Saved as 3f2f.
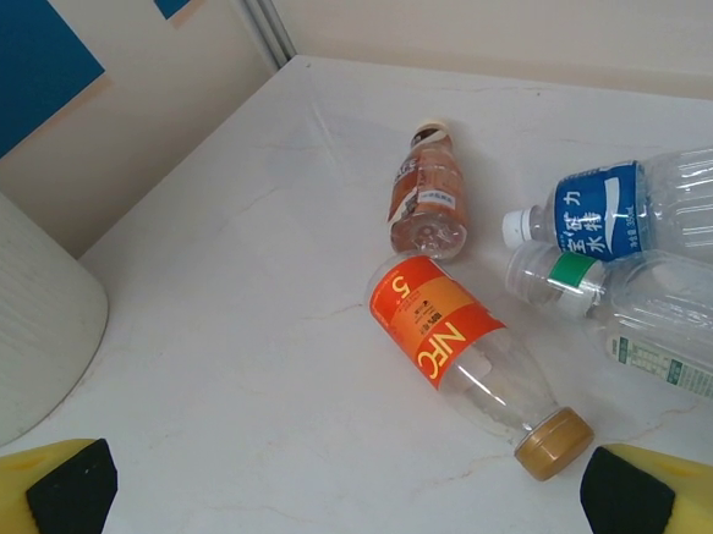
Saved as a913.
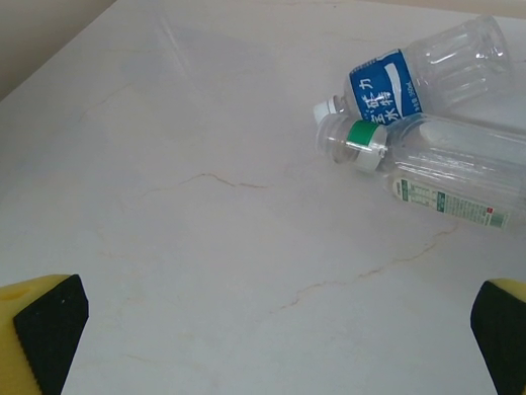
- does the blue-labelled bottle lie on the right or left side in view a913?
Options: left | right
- right
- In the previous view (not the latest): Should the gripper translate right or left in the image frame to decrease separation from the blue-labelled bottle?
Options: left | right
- right
